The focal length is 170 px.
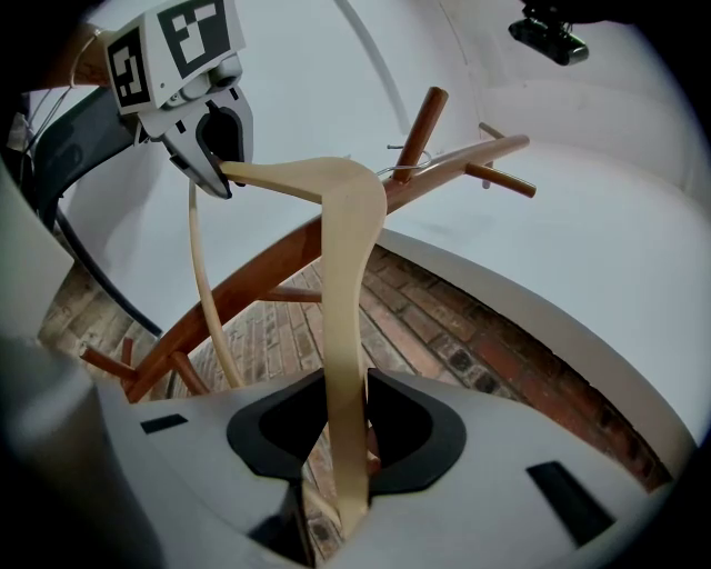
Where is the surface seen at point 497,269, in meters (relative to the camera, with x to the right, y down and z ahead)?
(0.229, -0.024, 0.223)

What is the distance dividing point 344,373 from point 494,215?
17.74 inches

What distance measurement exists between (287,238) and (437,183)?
0.16 m

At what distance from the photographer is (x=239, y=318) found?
74.4 centimetres

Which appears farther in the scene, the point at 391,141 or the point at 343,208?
the point at 391,141

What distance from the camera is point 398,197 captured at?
0.463 feet

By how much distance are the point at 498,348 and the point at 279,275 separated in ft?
1.27

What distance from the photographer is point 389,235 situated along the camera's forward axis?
0.47 meters

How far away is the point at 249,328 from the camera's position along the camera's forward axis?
0.64 m

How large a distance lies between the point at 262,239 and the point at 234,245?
0.442 feet

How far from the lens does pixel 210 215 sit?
1.913 feet

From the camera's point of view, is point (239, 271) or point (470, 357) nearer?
point (239, 271)

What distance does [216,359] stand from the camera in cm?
58.7

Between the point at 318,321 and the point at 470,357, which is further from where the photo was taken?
the point at 318,321

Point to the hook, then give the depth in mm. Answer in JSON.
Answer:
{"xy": [402, 170], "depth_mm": 128}

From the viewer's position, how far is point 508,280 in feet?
0.68

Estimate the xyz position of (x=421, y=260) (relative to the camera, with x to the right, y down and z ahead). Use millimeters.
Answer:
(168, -61, 406)

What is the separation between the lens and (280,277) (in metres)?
0.13
